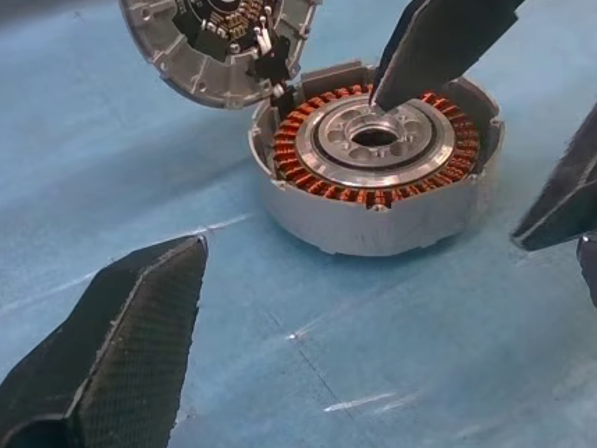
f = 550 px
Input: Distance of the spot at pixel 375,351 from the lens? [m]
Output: About 0.159 meters.
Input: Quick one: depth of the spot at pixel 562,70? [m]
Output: About 0.260 meters.
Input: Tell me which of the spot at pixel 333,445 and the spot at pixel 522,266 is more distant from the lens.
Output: The spot at pixel 522,266.
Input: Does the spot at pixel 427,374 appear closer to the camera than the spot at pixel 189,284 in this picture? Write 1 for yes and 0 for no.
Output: 0
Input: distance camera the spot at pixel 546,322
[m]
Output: About 0.158 meters.
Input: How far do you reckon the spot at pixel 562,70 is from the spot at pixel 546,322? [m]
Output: About 0.157 meters.
